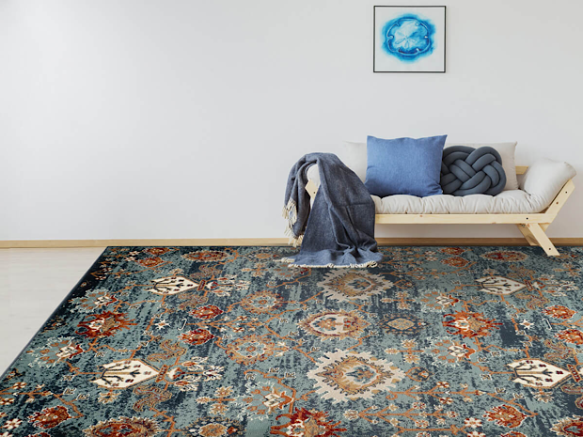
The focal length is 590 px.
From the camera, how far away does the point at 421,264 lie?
4.09m

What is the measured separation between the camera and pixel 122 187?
184 inches

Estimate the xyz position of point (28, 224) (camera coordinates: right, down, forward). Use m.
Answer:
(-2.08, 0.04, 4.68)

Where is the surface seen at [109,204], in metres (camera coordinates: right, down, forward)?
(-1.44, -0.11, 4.69)

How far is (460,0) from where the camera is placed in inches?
172

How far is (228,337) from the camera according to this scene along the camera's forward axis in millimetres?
3027

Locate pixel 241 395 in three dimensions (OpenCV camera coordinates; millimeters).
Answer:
(-211, 742, 2482)

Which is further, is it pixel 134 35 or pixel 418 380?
pixel 134 35

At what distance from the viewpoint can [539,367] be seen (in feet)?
8.71

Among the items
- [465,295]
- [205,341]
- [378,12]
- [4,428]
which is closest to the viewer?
[4,428]

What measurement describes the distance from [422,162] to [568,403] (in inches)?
83.9

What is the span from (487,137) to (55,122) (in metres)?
3.34

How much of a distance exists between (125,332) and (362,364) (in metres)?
1.26

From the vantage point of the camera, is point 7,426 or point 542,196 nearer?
point 7,426

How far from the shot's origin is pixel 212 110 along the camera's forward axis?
15.0 feet

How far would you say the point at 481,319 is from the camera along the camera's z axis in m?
3.18

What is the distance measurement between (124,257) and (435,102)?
2616mm

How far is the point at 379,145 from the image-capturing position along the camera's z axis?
4277mm

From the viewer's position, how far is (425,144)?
13.8ft

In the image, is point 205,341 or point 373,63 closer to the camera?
point 205,341

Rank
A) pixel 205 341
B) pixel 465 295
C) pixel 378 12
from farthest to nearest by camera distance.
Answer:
pixel 378 12 → pixel 465 295 → pixel 205 341

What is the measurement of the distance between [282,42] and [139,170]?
1.48 m

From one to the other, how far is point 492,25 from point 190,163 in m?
2.51
